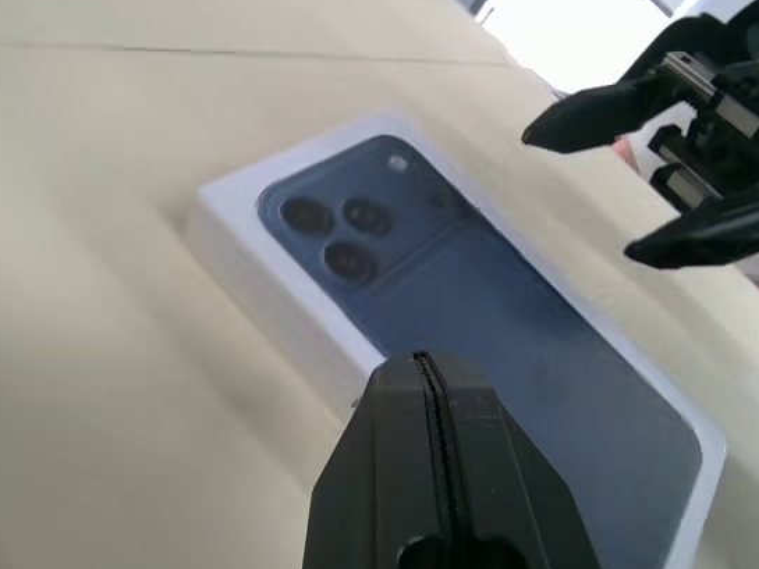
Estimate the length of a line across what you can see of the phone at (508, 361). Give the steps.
Real size ≈ 16.7 cm
Edge pixels: (316, 164), (676, 533)
Size in the image = √((676 − 316)² + (533 − 164)²) = 516 px
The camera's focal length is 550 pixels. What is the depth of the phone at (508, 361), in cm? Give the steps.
Distance from the camera = focal length × real size / size in the image = 550 × 16.7 / 516 = 17.8 cm
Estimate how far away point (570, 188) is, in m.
0.429
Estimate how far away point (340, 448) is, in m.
0.073
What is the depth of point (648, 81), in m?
0.234
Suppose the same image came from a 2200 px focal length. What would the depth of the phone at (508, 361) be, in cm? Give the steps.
Distance from the camera = focal length × real size / size in the image = 2200 × 16.7 / 516 = 71.2 cm
